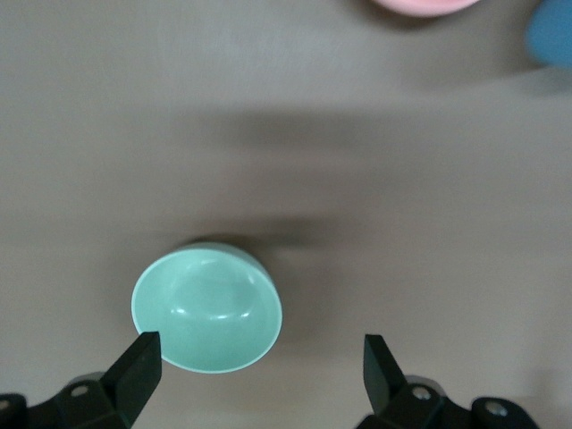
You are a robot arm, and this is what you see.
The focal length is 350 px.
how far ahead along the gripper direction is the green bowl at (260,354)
Something like 146 mm.

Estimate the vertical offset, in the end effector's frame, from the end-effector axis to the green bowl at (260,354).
Shift 85 mm down.

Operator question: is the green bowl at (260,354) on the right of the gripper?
No

